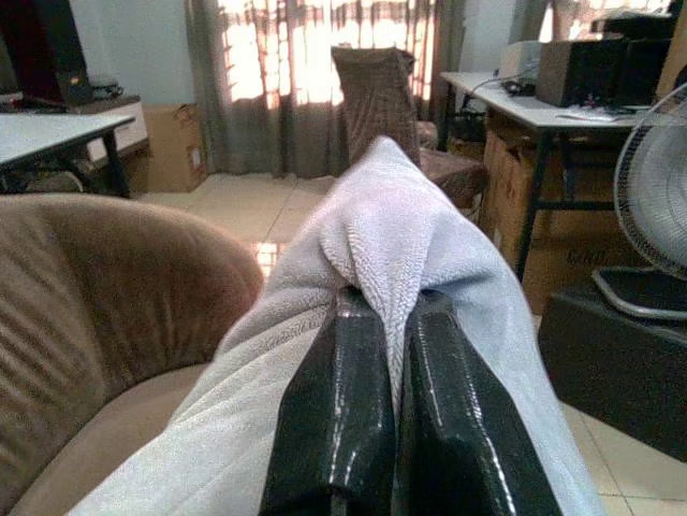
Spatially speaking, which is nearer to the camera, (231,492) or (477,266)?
(231,492)

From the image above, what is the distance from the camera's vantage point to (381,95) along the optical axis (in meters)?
1.461

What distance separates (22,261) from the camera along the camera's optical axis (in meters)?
0.639

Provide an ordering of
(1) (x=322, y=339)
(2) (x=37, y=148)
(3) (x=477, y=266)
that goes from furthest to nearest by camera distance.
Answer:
1. (2) (x=37, y=148)
2. (3) (x=477, y=266)
3. (1) (x=322, y=339)

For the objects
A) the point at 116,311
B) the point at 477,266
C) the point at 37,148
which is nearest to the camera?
the point at 477,266

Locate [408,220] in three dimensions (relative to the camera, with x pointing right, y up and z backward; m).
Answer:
(0.015, 0.009, -0.103)

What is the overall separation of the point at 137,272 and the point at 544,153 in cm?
99.4

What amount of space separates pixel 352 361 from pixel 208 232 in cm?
76.8

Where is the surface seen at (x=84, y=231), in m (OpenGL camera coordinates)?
(-0.422, 0.043, -0.704)

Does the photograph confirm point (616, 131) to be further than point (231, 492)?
Yes

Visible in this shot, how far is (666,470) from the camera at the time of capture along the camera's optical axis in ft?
3.379

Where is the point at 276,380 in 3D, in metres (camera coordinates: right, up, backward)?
(-0.017, -0.029, -0.105)

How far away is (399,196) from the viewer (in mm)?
111

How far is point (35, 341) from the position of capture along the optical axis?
627mm

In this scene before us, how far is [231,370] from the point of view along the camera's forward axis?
0.402ft

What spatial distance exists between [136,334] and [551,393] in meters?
0.763

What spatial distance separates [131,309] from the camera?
735 millimetres

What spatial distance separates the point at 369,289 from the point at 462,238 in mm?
37

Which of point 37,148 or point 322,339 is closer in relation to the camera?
point 322,339

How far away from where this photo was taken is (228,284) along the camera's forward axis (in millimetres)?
792

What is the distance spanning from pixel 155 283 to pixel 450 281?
0.731 meters

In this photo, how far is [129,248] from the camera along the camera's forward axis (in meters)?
0.725

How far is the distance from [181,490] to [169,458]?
0.011 m
